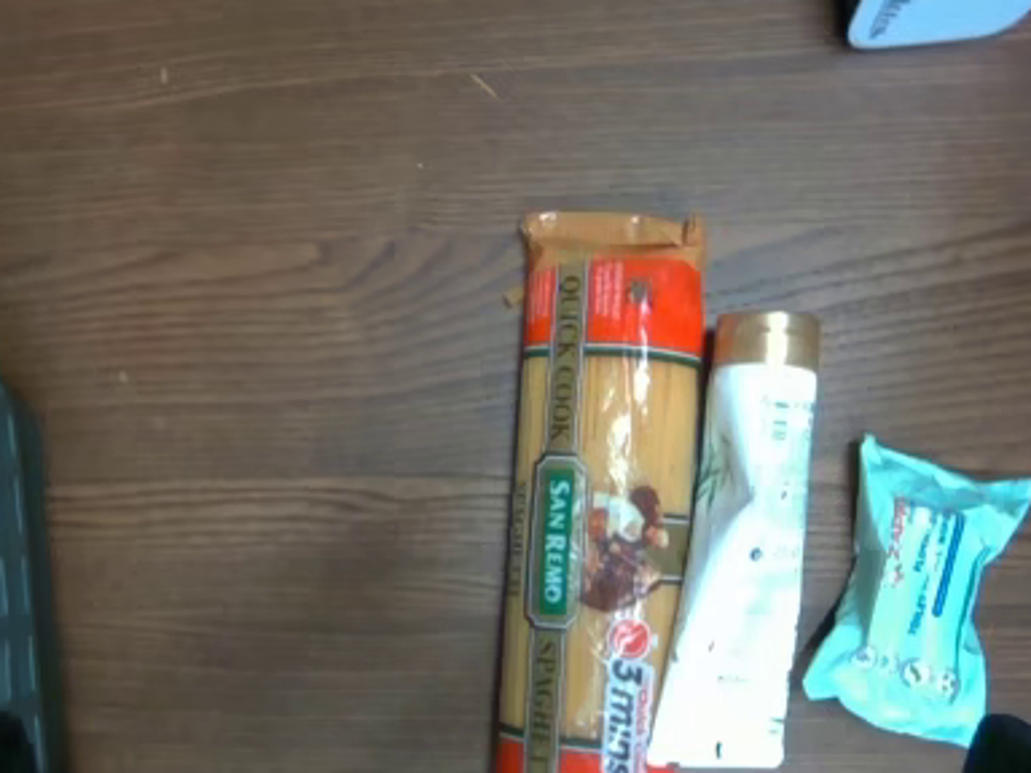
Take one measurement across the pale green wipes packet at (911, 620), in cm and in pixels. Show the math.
True span ≈ 12.5 cm
Opposite edges: (885, 729), (949, 471)
Span in the image = √((949 - 885)² + (729 - 471)²) = 266 px
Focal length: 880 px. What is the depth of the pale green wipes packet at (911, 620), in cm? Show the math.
Depth = focal length × true span / span in the image = 880 × 12.5 / 266 = 41.4 cm
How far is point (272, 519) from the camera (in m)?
0.447
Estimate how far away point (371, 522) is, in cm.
44.4
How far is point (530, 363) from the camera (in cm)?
42.8
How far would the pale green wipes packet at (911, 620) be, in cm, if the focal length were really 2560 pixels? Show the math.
Depth = focal length × true span / span in the image = 2560 × 12.5 / 266 = 120.3 cm
